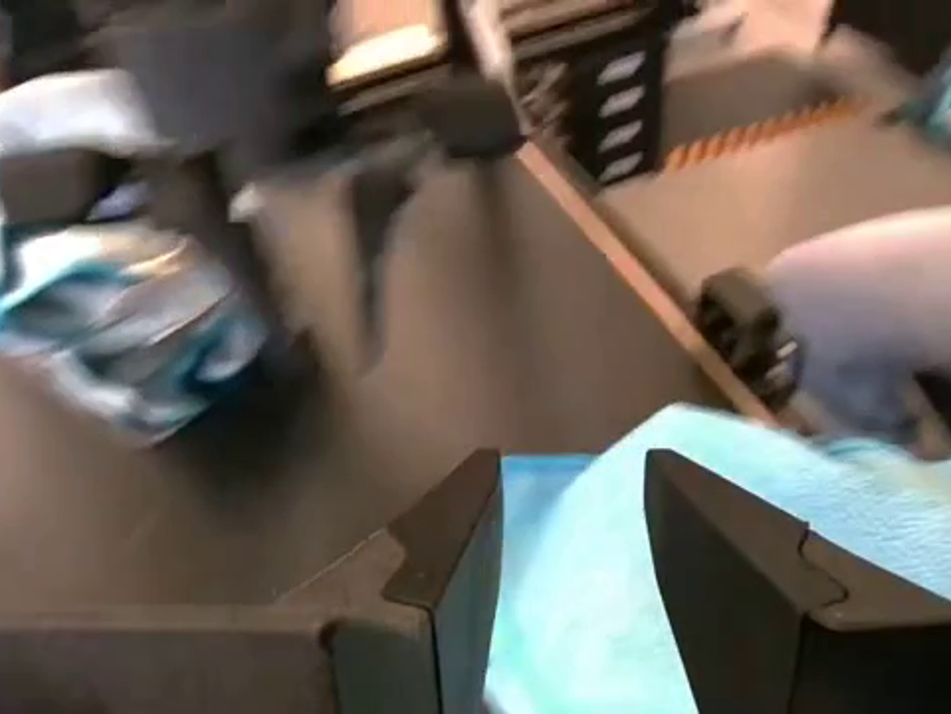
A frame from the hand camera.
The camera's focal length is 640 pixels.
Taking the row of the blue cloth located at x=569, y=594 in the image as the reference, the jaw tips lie above it.
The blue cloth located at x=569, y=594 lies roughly 8.7 cm from the fingertips.
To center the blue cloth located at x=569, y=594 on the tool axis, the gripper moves 0.5 cm right and 6.9 cm down.
